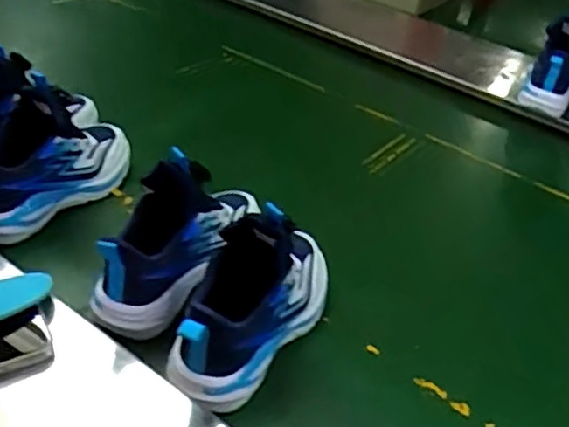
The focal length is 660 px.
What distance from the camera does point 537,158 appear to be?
105.4cm

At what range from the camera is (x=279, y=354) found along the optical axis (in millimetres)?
610

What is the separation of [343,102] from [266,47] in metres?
0.293

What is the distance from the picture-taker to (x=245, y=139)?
1011mm

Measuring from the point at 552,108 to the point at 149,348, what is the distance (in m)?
0.732

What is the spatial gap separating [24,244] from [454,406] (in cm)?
46.1

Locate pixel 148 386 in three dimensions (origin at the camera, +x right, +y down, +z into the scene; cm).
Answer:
(-12.5, 15.9, 60.9)

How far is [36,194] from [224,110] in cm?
33.4

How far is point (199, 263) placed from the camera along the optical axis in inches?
25.33

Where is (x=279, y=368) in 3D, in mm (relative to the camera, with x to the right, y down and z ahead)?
(-5, 141, 600)

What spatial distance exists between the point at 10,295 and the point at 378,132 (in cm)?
67.6

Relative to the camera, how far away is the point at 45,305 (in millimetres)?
585

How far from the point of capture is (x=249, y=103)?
0.959 metres

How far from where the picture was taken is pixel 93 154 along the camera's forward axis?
2.502 feet

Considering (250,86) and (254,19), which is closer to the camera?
(250,86)

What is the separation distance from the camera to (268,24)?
1208 millimetres

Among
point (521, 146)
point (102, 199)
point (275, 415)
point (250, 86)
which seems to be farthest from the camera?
point (521, 146)

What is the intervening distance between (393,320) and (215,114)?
43.1 centimetres

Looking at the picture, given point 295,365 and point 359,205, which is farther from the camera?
point 359,205

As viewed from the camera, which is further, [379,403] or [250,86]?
[250,86]

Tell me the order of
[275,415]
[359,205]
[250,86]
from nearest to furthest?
1. [275,415]
2. [250,86]
3. [359,205]

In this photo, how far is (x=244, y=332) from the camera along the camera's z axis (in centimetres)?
53.8

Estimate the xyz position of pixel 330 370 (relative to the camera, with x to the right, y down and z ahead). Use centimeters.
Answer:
(4.3, 14.7, 61.5)
